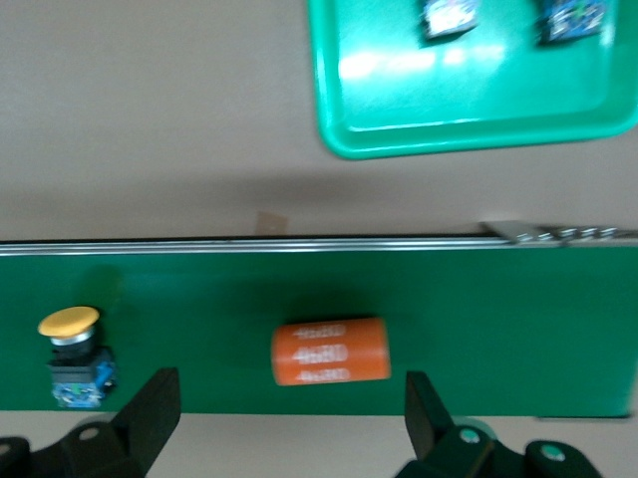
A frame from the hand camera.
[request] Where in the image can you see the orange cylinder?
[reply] (331, 351)
